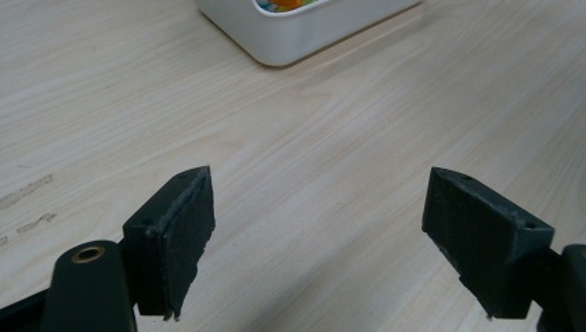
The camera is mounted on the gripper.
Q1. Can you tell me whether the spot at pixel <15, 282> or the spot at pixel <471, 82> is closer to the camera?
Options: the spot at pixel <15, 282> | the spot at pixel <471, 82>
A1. the spot at pixel <15, 282>

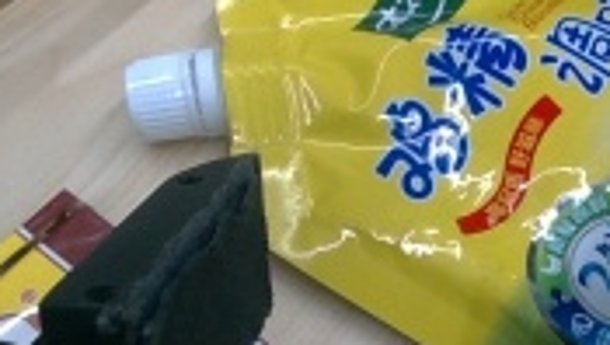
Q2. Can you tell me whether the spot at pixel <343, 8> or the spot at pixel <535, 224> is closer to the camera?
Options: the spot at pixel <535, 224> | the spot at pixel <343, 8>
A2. the spot at pixel <535, 224>

